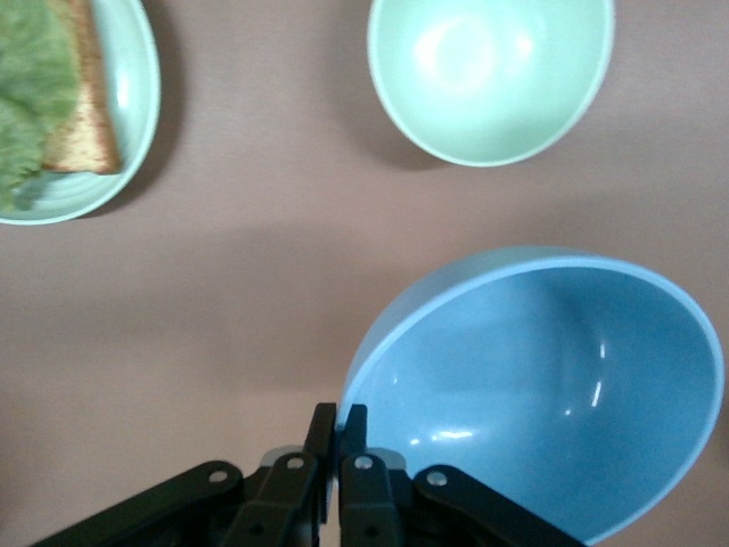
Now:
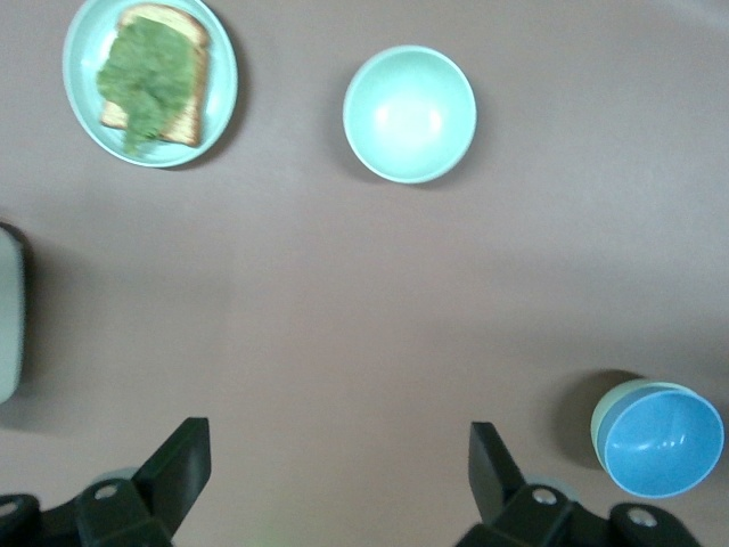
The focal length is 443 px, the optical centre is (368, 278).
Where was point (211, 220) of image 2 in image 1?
[175, 281]
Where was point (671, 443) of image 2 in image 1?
out of view
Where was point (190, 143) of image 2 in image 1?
[104, 168]
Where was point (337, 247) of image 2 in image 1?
[384, 281]
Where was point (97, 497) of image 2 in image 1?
on the gripper
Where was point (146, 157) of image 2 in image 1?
[38, 207]
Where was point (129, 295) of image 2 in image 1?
[83, 413]
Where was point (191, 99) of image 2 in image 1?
[82, 91]
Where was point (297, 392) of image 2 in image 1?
hidden
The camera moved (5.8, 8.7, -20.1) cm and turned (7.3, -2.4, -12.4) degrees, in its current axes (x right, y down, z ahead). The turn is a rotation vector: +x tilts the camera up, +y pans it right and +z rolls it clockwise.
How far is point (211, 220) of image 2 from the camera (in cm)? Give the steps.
In image 1: (175, 281)
Lens distortion: small
Corrected for the turn = (175, 281) rotated by (-7.3, 2.4, 12.4) degrees = (194, 298)
Shift in y = 298 - 220 = 78 px
Pixels from centre = 298 - 278 = 20 px
Depth = (focal length × move down - pixels from centre × move ahead) / shift = (443 × 8.7 - 20 × (-20.1)) / 78 = (3854.1 - (-402)) / 78 = 4256.1 / 78 = 54.6 cm
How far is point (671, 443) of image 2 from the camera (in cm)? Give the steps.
In image 1: out of view, so can't triangulate
Estimated depth ≈ 52.5 cm
